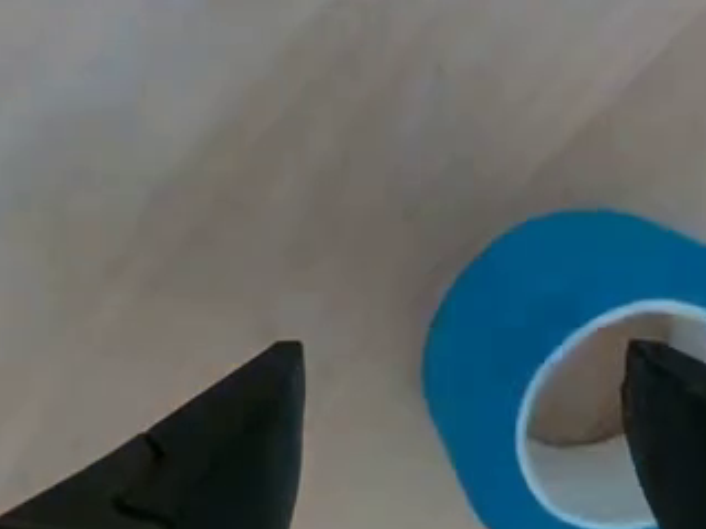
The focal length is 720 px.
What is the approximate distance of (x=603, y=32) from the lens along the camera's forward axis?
120mm

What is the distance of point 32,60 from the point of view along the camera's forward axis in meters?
0.11

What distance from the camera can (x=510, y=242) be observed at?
12.8cm

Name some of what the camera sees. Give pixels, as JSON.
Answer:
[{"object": "roll", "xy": [618, 384]}]

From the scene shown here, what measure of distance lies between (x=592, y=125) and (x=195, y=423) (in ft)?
0.28

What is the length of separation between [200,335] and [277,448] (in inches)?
1.75

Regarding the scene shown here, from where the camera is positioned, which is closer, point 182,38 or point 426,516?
point 182,38

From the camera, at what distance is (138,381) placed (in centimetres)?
13.2

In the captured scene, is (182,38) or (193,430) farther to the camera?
(182,38)

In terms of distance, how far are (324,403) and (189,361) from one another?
0.085ft

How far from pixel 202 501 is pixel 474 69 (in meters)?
0.08

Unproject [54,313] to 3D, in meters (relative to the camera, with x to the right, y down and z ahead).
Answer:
(-0.051, 0.008, 0.127)

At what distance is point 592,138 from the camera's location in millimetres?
125

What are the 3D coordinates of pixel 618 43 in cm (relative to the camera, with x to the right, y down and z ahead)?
(4.6, -3.8, 12.1)

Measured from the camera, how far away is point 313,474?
140mm

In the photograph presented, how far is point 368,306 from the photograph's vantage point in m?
0.13

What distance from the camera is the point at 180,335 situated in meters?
0.13

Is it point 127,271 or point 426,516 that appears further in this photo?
point 426,516
